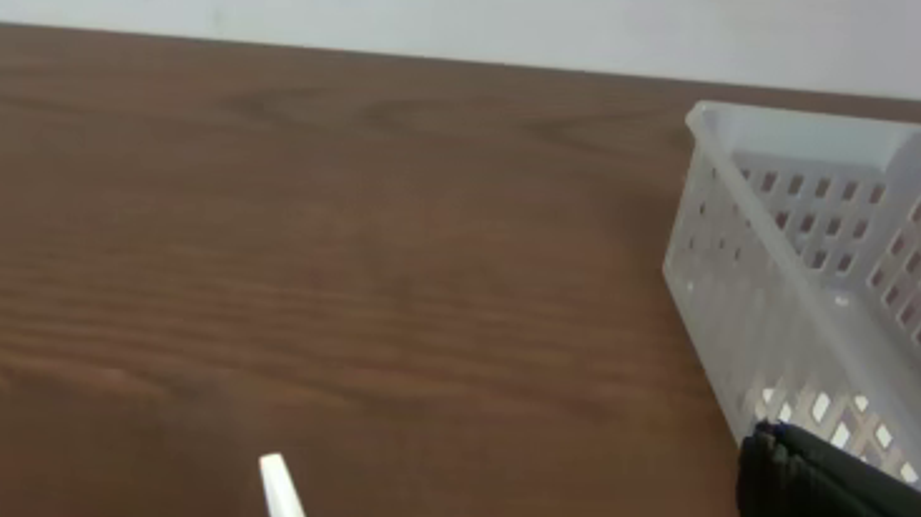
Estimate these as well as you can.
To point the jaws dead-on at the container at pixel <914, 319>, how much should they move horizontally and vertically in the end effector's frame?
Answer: right by 25.6 centimetres, down by 14.6 centimetres
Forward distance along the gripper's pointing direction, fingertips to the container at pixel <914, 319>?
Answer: 23.1 centimetres
